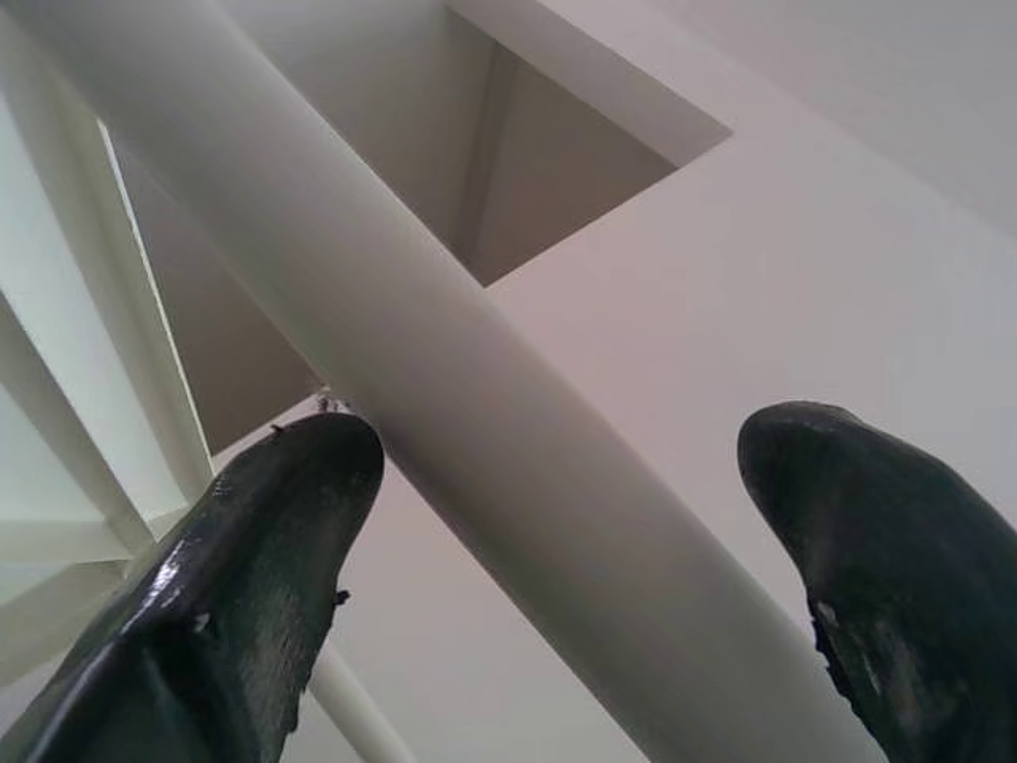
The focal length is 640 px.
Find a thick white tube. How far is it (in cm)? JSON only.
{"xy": [676, 639], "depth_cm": 8.2}
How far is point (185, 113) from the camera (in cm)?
9.3
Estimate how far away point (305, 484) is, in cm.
7.5
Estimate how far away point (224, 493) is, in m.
0.069
